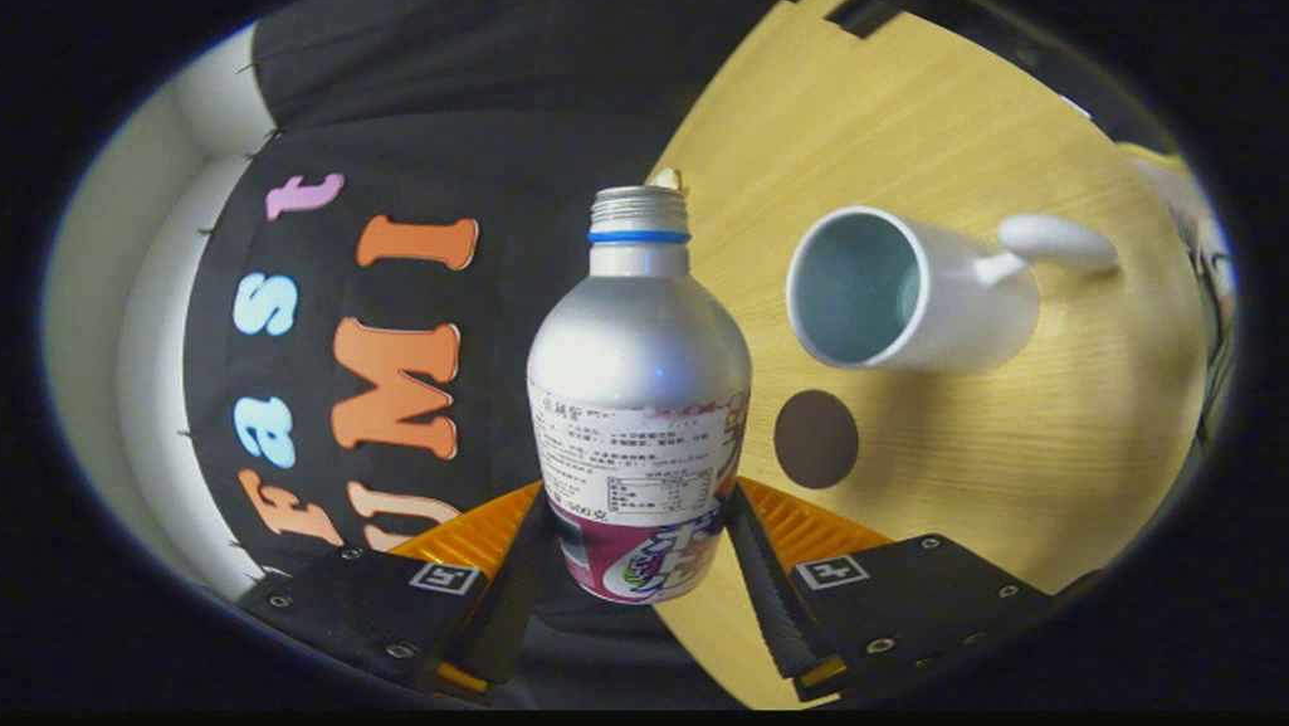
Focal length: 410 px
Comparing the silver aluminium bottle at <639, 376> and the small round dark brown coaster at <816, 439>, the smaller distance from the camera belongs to the silver aluminium bottle.
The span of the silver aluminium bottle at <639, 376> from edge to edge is 59mm.
